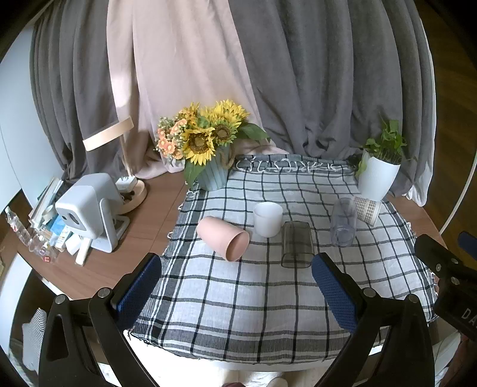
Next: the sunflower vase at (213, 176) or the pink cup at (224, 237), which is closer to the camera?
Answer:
the pink cup
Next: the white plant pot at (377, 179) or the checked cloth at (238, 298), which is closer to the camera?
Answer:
the checked cloth
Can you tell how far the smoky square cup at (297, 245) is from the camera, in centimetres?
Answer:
around 40.5 centimetres
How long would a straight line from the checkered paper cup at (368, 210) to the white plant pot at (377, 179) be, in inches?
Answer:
around 5.2 inches
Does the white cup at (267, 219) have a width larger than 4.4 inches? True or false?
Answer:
false
